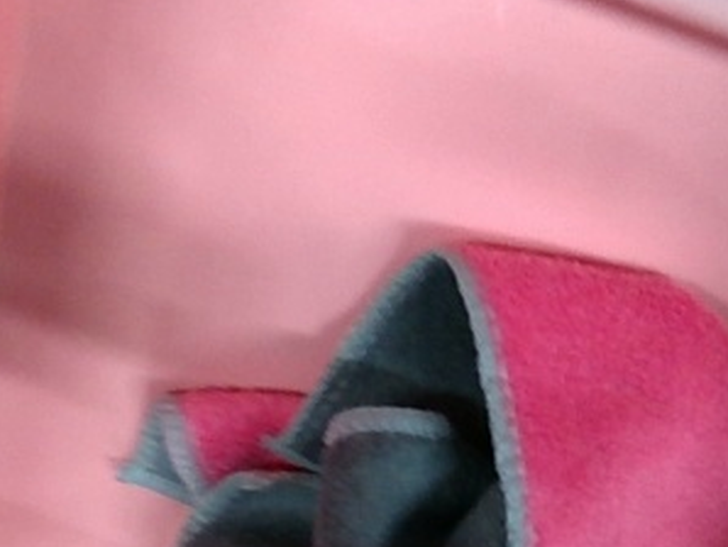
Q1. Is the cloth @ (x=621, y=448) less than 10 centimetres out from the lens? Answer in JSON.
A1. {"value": false}

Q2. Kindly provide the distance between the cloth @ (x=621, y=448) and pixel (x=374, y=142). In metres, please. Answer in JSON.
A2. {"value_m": 0.089}

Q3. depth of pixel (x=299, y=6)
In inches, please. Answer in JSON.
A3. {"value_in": 8.2}

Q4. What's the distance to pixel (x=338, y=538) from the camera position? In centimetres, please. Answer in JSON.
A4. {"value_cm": 21.2}

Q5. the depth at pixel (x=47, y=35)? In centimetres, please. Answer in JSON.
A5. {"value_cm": 21.6}

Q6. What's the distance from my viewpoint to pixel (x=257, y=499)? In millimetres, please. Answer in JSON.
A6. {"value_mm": 239}

